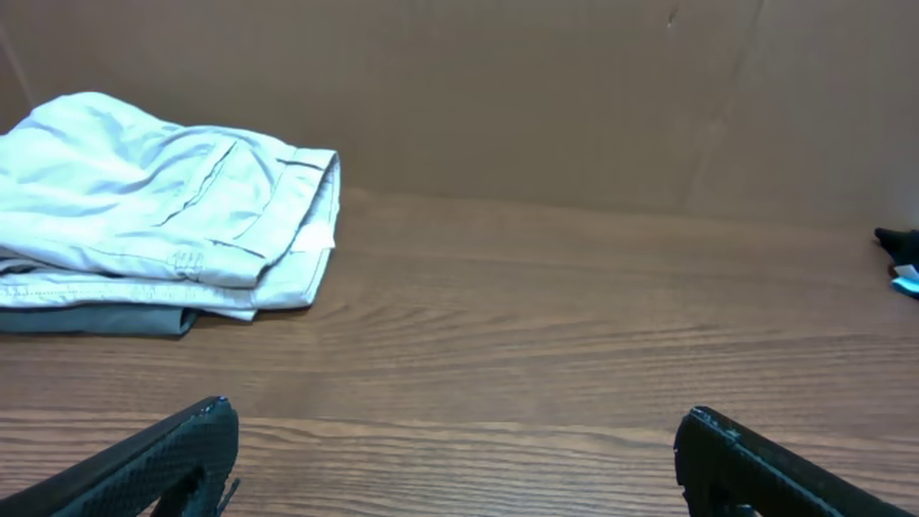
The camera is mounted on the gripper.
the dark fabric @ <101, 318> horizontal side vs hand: left
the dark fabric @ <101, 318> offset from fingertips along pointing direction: 206 mm
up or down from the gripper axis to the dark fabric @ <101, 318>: down
